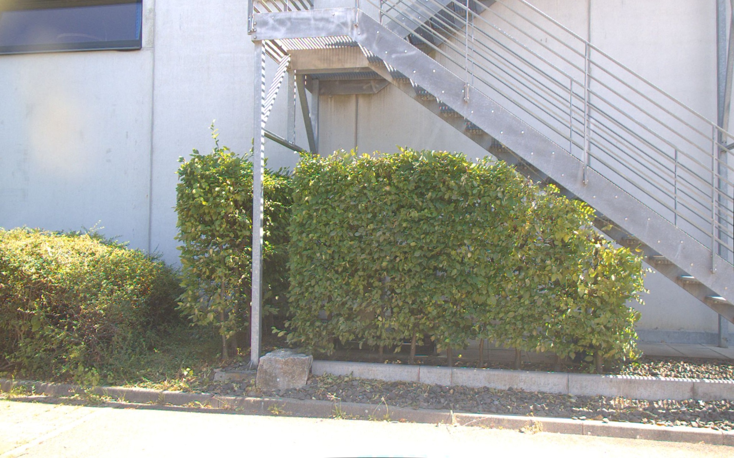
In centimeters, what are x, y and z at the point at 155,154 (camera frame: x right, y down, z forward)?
(-299, -92, 849)

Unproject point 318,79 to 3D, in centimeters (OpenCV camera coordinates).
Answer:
(-70, -178, 792)

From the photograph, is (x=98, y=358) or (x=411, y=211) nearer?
(x=411, y=211)

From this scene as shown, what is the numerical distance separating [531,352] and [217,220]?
135 inches

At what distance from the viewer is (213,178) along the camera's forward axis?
230 inches

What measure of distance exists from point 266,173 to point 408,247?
195cm

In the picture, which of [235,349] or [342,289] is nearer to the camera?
[342,289]

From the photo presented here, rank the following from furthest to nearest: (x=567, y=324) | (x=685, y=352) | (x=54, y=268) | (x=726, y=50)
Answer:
(x=726, y=50), (x=685, y=352), (x=54, y=268), (x=567, y=324)

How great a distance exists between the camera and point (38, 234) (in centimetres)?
708

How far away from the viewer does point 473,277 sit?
545cm

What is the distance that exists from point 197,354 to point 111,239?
2136mm

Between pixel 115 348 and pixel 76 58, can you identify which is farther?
pixel 76 58

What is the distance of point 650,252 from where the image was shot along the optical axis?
17.4ft

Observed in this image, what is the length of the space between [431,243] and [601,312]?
157cm

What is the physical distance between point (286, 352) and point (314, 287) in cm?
68

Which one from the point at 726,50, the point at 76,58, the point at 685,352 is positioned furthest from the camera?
the point at 76,58

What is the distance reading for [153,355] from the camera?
609 centimetres

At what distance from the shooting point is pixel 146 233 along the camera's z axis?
8499mm

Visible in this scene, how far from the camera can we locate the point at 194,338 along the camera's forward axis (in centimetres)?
672

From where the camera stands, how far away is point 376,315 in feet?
20.6

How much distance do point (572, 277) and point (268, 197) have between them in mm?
2998

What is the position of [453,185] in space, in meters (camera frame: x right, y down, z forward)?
(0.73, -0.34, 5.60)

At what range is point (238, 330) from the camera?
6.00 m
